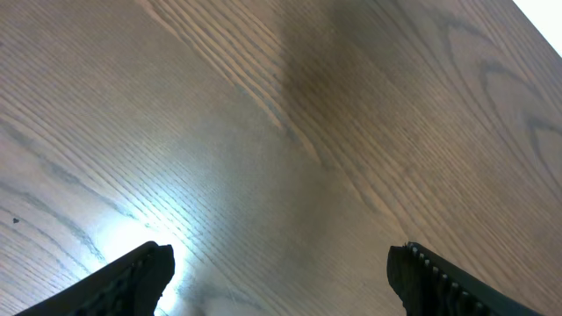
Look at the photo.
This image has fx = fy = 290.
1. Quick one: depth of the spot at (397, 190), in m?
About 0.377 m
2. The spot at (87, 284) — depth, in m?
About 0.066 m
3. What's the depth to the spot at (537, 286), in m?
About 0.421 m
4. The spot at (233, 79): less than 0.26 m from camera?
Nope
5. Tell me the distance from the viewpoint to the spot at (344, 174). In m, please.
About 0.364 m
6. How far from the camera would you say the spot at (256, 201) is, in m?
About 0.348 m
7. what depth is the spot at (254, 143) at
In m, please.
About 0.344 m
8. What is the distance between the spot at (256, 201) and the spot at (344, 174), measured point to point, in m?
About 0.116 m
